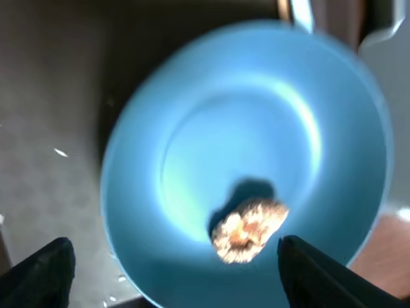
How far apart are the jaw tips and the large blue plate at pixel [246, 158] in centimeters? Return JSON.
=> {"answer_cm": 15.0}
